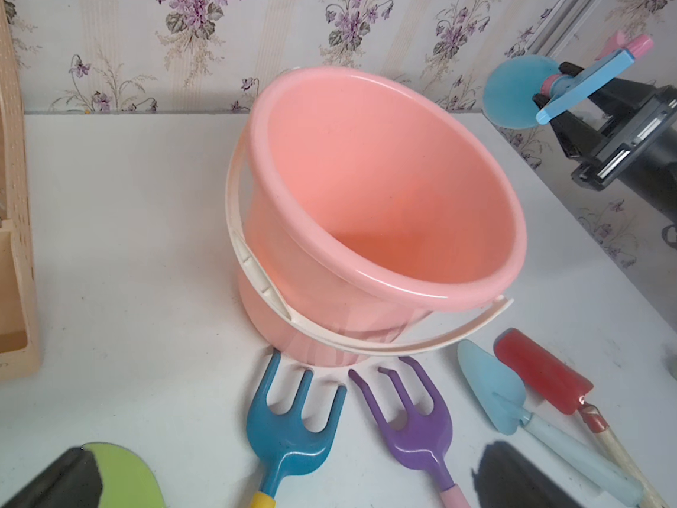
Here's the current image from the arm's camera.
Work out how far the fork near <418, 445> is from the camera's viewpoint. Measure in m. Digits only.
Answer:
0.347
Can you estimate how wide the bucket actually is in m? Digits only.
Answer:
0.220
Estimate the distance from the camera to the bucket. Measure in m. Digits only.
Answer:
0.421
